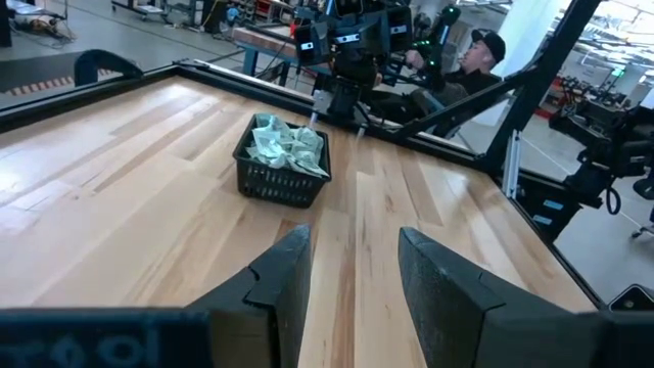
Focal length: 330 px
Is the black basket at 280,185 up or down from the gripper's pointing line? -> down
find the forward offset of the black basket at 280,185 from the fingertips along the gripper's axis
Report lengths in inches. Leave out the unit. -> 10.3
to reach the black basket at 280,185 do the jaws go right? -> no
